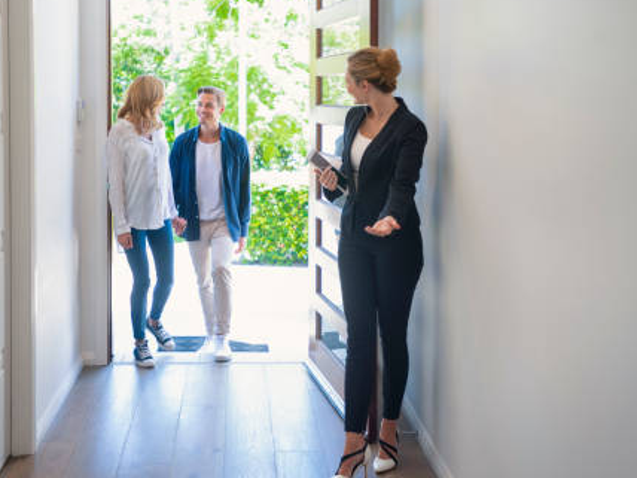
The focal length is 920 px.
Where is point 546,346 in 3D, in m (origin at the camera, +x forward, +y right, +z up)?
(2.16, 0.54, -0.25)

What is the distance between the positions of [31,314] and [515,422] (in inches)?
79.0

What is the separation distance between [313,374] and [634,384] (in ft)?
10.7

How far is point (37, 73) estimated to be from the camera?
3.72 metres

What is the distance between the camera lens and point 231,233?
506 cm

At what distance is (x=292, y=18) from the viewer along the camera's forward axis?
32.1ft

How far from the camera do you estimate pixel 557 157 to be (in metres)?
2.08

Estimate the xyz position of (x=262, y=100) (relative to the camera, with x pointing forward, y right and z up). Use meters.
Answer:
(9.79, -0.60, 1.48)

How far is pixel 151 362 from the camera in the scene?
496 centimetres

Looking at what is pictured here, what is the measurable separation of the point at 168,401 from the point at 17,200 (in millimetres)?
1316

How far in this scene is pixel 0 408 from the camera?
11.3 ft

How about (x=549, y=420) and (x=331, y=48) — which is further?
(x=331, y=48)

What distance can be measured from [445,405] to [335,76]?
1.81 m

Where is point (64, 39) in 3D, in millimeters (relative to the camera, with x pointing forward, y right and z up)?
(4445, -1225, 964)

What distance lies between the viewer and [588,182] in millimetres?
1880

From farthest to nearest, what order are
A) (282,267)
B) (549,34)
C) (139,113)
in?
(282,267), (139,113), (549,34)

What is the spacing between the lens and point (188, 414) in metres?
4.16

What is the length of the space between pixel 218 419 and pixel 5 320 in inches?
42.7

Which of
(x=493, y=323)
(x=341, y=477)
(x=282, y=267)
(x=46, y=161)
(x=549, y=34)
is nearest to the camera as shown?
(x=549, y=34)

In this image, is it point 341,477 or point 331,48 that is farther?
point 331,48

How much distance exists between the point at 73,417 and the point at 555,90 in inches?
112

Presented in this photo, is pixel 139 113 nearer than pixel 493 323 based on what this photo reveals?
No

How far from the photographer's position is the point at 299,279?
791 cm
